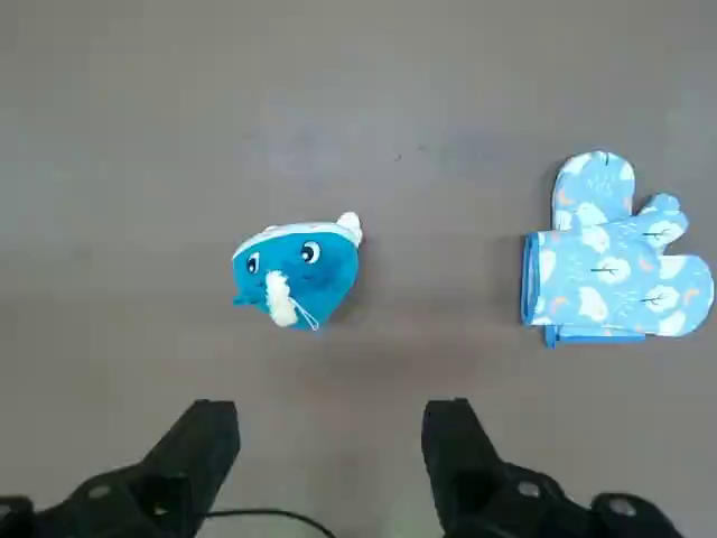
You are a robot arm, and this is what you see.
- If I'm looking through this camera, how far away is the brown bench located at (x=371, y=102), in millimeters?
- about 584 mm
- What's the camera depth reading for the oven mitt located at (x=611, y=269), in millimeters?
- about 572 mm
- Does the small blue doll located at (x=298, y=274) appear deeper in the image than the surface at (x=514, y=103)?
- no
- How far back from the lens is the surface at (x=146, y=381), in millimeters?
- about 647 mm
